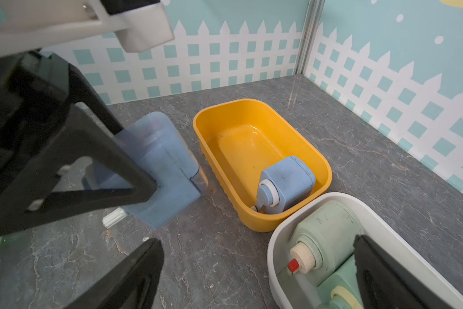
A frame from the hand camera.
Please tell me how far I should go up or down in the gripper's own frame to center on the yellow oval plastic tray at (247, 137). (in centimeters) down by 9.3 centimeters
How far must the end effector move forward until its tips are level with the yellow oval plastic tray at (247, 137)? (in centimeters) approximately 32.3 centimeters
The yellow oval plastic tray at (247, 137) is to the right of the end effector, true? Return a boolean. false
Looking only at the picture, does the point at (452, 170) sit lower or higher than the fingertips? higher
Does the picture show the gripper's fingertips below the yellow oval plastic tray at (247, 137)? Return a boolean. true
